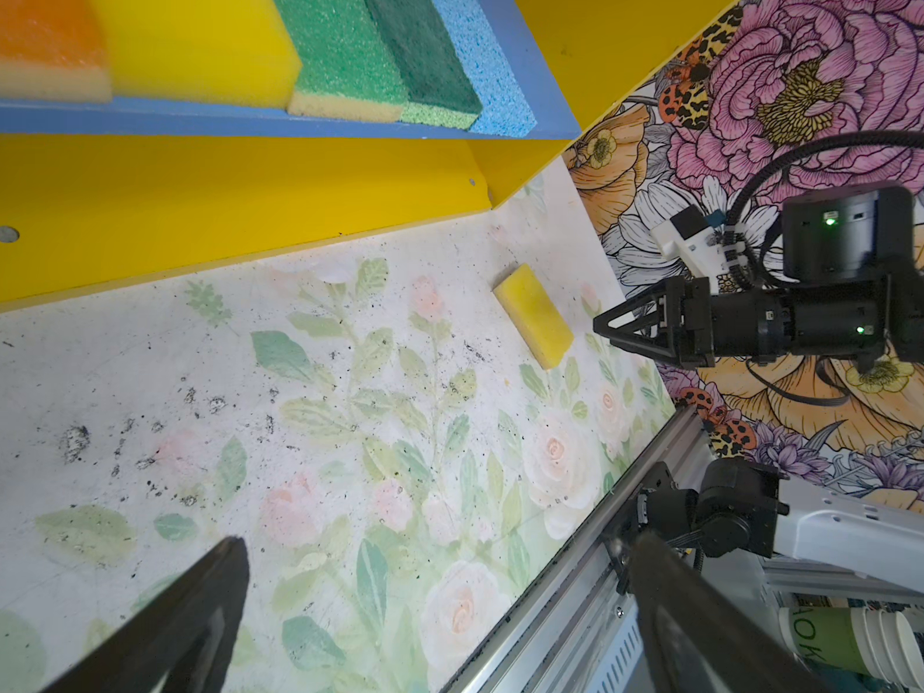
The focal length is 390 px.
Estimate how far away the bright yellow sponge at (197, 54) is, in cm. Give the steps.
Physical size ≈ 6.8 cm
Opposite edges: (108, 54), (296, 54)
Apparent size = 296 - 108 = 188 px
Distance = focal length · physical size / apparent size = 390 · 6.8 / 188 = 14.1 cm
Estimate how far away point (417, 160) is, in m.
0.454
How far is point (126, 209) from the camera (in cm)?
25.6
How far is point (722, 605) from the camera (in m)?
0.072
